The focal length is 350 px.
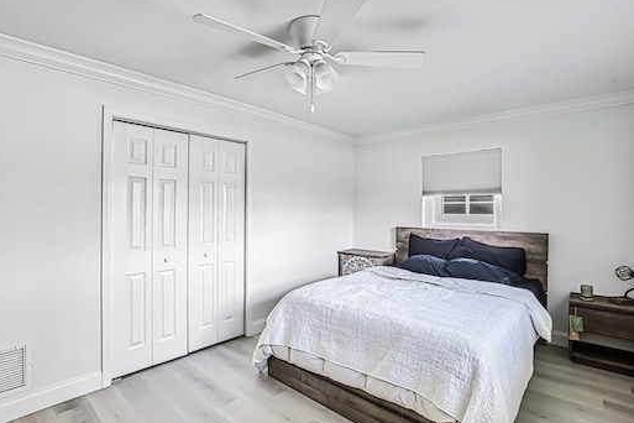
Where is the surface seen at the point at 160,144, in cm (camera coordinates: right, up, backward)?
(-135, 58, -306)

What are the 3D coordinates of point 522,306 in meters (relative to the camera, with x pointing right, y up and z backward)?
(1.49, -0.69, -2.45)

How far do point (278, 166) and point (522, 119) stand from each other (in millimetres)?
2692

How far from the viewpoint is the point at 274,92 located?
3191 mm

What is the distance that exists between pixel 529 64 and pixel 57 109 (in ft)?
11.1

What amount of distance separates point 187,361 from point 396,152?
3.43m

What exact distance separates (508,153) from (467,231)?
963 millimetres

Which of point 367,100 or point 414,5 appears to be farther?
point 367,100

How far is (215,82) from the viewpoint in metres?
2.97

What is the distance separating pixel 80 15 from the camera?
6.53 ft

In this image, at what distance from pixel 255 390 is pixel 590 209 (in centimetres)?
342

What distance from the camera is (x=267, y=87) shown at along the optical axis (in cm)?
307

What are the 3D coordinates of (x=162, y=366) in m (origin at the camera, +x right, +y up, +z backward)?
(-1.32, -1.33, -3.05)

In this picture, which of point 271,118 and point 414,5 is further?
point 271,118

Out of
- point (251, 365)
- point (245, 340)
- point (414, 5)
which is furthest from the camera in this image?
point (245, 340)

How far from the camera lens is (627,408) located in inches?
89.2

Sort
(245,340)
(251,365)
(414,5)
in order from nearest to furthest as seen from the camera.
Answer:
(414,5) → (251,365) → (245,340)

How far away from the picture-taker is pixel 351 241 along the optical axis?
5127mm

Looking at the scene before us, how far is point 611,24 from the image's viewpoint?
188 cm

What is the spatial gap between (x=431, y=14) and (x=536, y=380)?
2805 millimetres

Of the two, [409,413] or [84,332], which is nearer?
[409,413]

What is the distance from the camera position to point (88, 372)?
8.69 feet

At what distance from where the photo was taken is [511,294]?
8.71 ft
